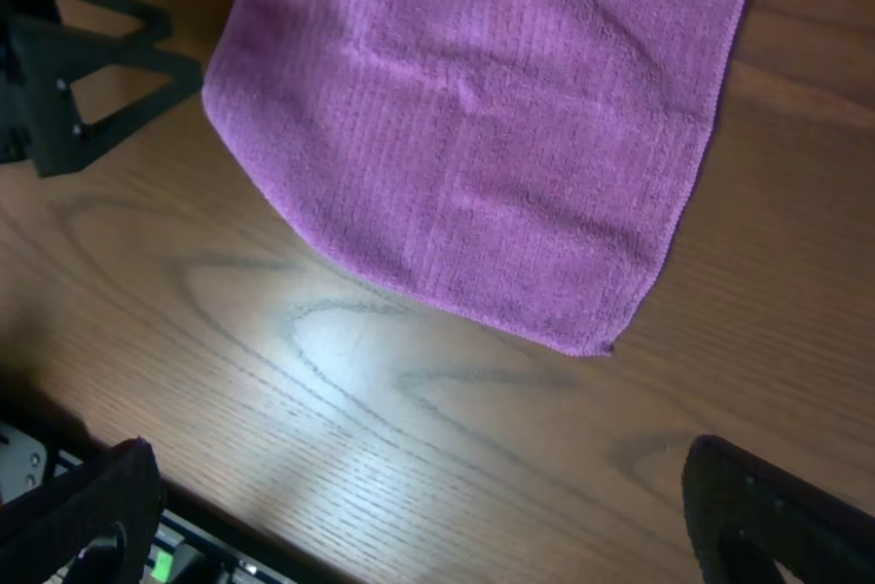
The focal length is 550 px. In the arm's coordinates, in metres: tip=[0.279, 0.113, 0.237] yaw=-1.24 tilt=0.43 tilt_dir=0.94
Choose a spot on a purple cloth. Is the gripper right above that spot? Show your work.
Purple cloth: at (464, 122)
Spot straight below the gripper: (518, 306)
Gap right in the image ≈ -0.035 m
Gap up in the image ≈ 0.111 m
Image right, in the arm's axes = (cos(yaw), sin(yaw)) = (cos(-1.24), sin(-1.24)) = (0.325, -0.946)
Image up, in the arm's axes = (-sin(yaw), cos(yaw)) = (0.946, 0.325)
Move = gap right × image right + gap up × image up = -0.035 × (0.325, -0.946) + 0.111 × (0.946, 0.325) = (0.094, 0.069) m
Goal = tip + move = (0.279, 0.113) + (0.094, 0.069) = (0.373, 0.182) m
Distance to move = √(0.094² + 0.069²) = 0.117 m
Lined up (within 0.02 m)? 0.117 ≥ 0.02, so no
